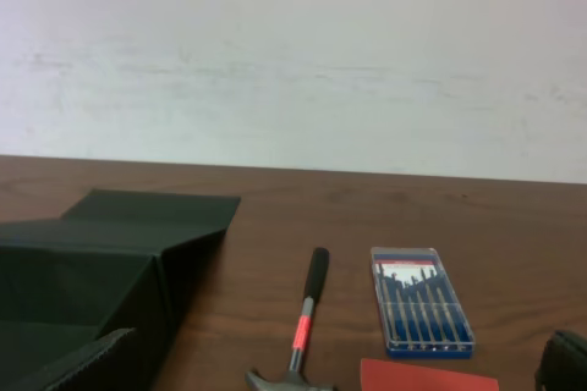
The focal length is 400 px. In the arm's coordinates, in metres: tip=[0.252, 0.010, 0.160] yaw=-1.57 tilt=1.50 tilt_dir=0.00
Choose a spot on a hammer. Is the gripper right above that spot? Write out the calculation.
Hammer: pixel (297, 348)
Spot straight below the gripper: below the image
Gap right in the image: about -0.022 m
Gap up in the image: about 0.150 m
Image right, in the arm's axes = (cos(yaw), sin(yaw)) = (cos(-1.57), sin(-1.57)) = (0.001, -1.000)
Image up, in the arm's axes = (-sin(yaw), cos(yaw)) = (1.000, 0.001)
Move = gap right * image right + gap up * image up = -0.022 * (0.001, -1.000) + 0.150 * (1.000, 0.001) = (0.150, 0.022) m
Target = tip + move = (0.252, 0.010) + (0.150, 0.022) = (0.402, 0.032) m
Length of the move = sqrt(0.150^2 + 0.022^2) = 0.152 m
Lined up (within 0.02 m)? 0.152 >= 0.02, so no
